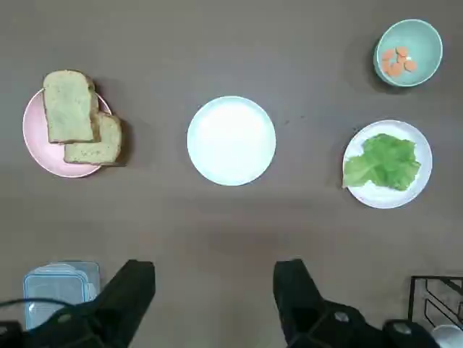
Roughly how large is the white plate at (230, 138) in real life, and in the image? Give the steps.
Real size ≈ 18.4 cm
Endpoints: (231, 96), (231, 185)
Apparent size = 185 - 96 = 89 px
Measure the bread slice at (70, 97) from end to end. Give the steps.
Real size ≈ 14.1 cm
Endpoints: (70, 70), (71, 142)
Apparent size = sqrt((71 - 70)^2 + (142 - 70)^2) = 72 px
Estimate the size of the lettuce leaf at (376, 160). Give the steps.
Real size ≈ 14.7 cm
Endpoints: (348, 159), (419, 164)
Apparent size = sqrt((419 - 348)^2 + (164 - 159)^2) = 71 px
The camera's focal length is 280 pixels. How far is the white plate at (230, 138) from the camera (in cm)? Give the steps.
Depth = focal length * real size / apparent size = 280 * 18.4 / 89 = 57.9 cm
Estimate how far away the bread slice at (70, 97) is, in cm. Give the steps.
Depth = focal length * real size / apparent size = 280 * 14.1 / 72 = 54.8 cm
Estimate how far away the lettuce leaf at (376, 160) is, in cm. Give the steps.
Depth = focal length * real size / apparent size = 280 * 14.7 / 71 = 58.0 cm
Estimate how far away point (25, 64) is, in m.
0.597
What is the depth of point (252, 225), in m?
0.622
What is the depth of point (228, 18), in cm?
57.1
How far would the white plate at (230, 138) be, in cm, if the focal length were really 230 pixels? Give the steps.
Depth = focal length * real size / apparent size = 230 * 18.4 / 89 = 47.6 cm
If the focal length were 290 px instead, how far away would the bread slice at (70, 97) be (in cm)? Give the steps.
Depth = focal length * real size / apparent size = 290 * 14.1 / 72 = 56.8 cm
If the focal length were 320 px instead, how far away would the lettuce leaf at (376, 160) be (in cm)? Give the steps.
Depth = focal length * real size / apparent size = 320 * 14.7 / 71 = 66.3 cm
